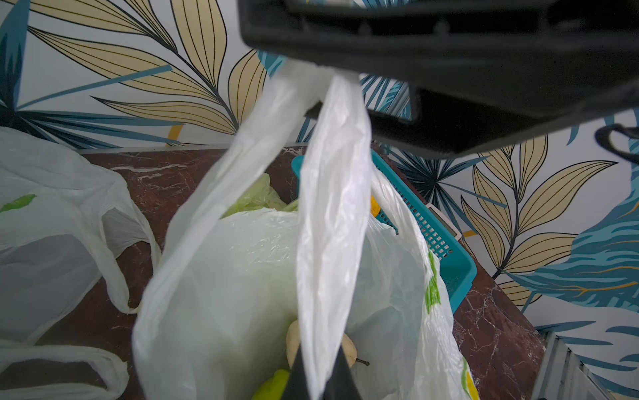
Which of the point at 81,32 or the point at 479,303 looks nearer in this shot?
the point at 81,32

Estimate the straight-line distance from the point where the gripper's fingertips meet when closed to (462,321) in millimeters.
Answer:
540

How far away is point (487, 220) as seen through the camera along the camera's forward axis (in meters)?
0.653

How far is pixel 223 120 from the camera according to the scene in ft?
1.698

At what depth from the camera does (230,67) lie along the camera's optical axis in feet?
1.472

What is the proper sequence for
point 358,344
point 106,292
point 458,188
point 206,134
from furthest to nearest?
1. point 458,188
2. point 206,134
3. point 106,292
4. point 358,344

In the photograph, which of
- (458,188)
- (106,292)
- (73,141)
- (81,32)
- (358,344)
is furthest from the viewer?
(458,188)

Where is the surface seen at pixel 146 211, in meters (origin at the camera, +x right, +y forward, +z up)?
(-0.284, 0.369, -0.020)

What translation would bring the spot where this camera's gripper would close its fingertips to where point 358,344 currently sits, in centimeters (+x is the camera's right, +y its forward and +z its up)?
(3.7, 11.2, -7.6)

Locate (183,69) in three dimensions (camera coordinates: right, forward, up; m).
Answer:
(-0.247, 0.409, 0.222)

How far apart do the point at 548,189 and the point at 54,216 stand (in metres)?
0.929

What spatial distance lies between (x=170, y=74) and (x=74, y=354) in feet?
1.312

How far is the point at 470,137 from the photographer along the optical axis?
8.6cm

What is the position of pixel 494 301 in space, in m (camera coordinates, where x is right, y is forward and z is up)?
(0.446, 0.568, -0.244)

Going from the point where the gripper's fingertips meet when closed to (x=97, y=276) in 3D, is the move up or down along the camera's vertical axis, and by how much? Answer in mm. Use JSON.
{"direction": "down", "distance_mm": 40}

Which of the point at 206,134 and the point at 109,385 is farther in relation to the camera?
the point at 206,134

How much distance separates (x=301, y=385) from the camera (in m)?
0.063

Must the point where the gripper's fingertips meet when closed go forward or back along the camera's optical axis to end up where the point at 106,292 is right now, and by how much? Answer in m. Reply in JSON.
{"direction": "forward", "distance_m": 0.188}

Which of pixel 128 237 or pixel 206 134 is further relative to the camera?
pixel 206 134

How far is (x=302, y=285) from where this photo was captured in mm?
72

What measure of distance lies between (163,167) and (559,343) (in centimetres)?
99.9

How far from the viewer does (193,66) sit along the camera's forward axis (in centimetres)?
41.5

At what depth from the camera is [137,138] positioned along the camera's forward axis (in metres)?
0.448

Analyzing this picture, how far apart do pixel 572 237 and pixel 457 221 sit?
0.246 metres

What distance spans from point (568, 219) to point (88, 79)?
0.989 meters

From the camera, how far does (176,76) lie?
1.347 feet

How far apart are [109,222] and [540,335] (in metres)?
0.925
